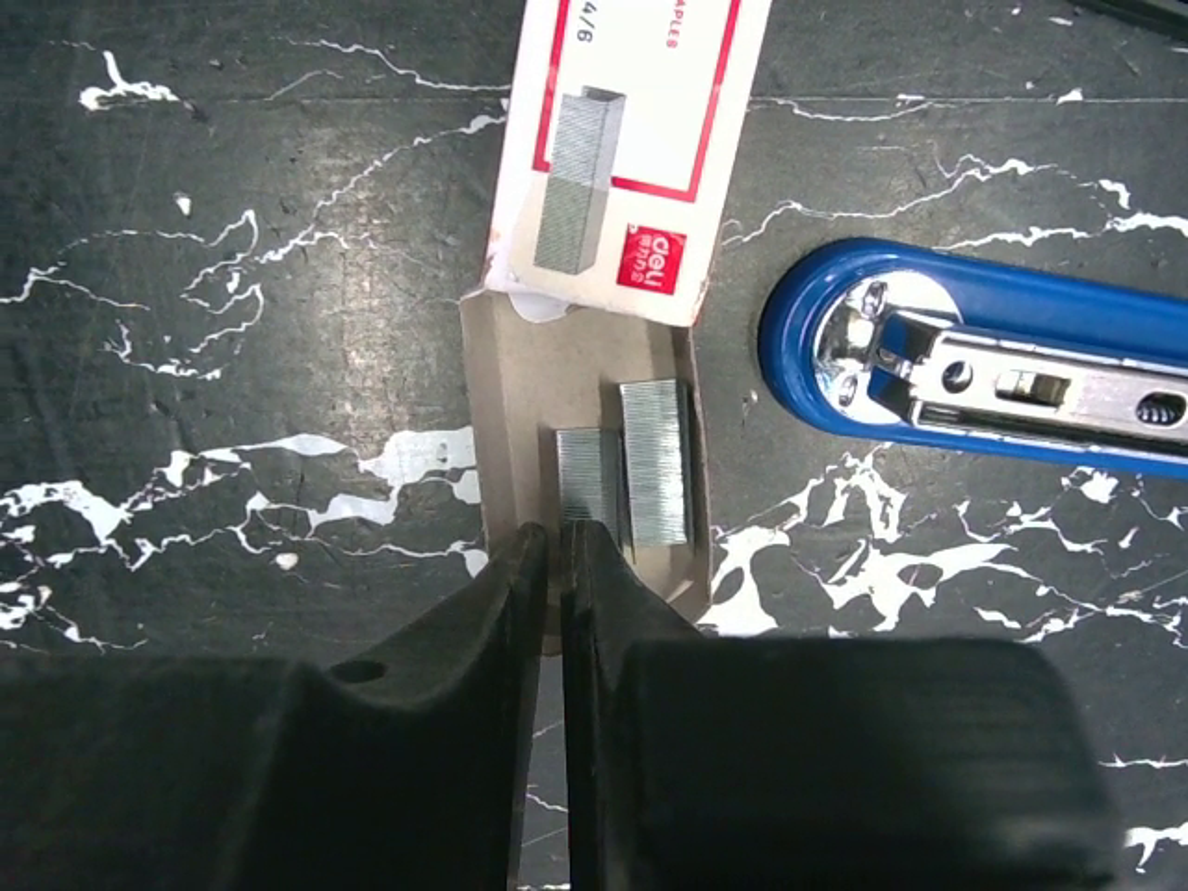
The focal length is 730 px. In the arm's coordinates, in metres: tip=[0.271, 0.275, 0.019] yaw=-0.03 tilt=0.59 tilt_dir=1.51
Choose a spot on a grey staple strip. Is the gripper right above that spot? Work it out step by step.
Grey staple strip: pixel (583, 140)
Going straight down, the gripper lands at: (555, 534)
Error right in the picture ≈ 0.005 m
Error up in the picture ≈ 0.073 m
Picture right, in the arm's axes = (cos(yaw), sin(yaw)) = (cos(-0.03), sin(-0.03)) = (1.000, -0.030)
Picture up, in the arm's axes = (-sin(yaw), cos(yaw)) = (0.030, 1.000)
Move = error right * picture right + error up * picture up = 0.005 * (1.000, -0.030) + 0.073 * (0.030, 1.000) = (0.007, 0.073) m
Goal = tip + move = (0.271, 0.275) + (0.007, 0.073) = (0.278, 0.348) m
Length of the move = sqrt(0.007^2 + 0.073^2) = 0.073 m
Lined up (within 0.02 m)? 0.073 >= 0.02, so no
